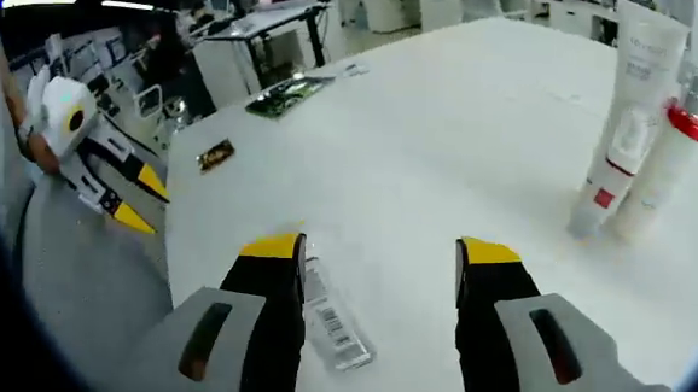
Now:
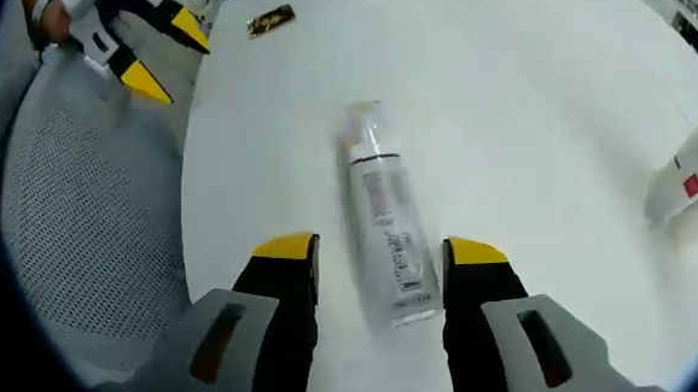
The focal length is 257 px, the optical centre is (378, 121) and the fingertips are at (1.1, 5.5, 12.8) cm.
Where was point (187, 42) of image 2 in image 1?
[152, 192]
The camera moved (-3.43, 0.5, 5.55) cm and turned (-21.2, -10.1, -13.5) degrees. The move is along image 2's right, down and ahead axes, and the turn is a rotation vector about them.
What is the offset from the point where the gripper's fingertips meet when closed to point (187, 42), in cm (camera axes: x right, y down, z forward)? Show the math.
In image 1: (152, 192)
Lens distortion: too large to triangulate
Depth ≈ 16.4 cm
Right of the camera ≈ -16.1 cm
Down from the camera ≈ -6.7 cm
Offset = (right, down, depth) - fingertips = (-16.1, -6.7, 16.4) - (1.1, 5.5, 12.8) = (-17.2, -12.2, 3.6) cm
Would the fingertips close on that exact spot? no
